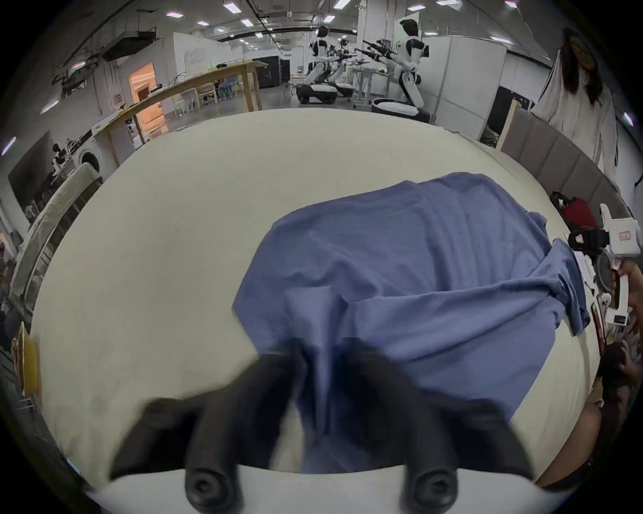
What's the camera depth reading for pixel (x=402, y=355)? 5.4in
Let me know the depth of pixel (x=444, y=284). 6.6in
What is the distance between the camera and pixel (x=282, y=109)? 24.4in
Can you see whether pixel (x=303, y=145) or pixel (x=206, y=318) is farther from the camera? pixel (x=303, y=145)
Which of the two, pixel (x=375, y=160) or pixel (x=258, y=272), is further from the camera? pixel (x=375, y=160)
What distance is there between pixel (x=282, y=109) and pixel (x=258, y=272)? 30.7in
So how far is pixel (x=444, y=284) from pixel (x=375, y=160)? 10.4in
